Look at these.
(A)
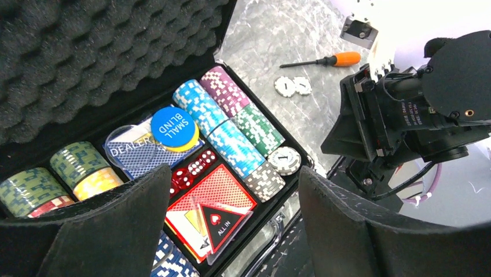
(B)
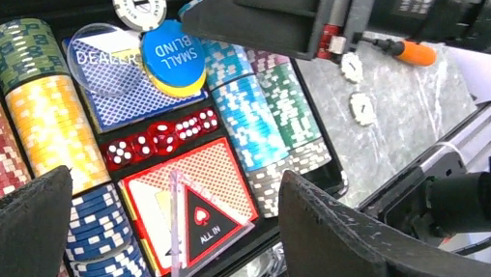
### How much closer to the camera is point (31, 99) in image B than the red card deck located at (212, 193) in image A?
0.072 metres.

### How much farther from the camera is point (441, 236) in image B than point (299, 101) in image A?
0.066 metres.

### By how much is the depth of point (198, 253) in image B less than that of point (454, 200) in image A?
0.206 metres.

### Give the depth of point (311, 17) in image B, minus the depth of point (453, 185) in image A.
-0.250 metres.

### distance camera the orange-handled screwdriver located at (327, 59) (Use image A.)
0.475 metres.

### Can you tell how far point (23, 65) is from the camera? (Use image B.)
0.216 metres.

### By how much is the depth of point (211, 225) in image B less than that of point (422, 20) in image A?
0.254 metres.

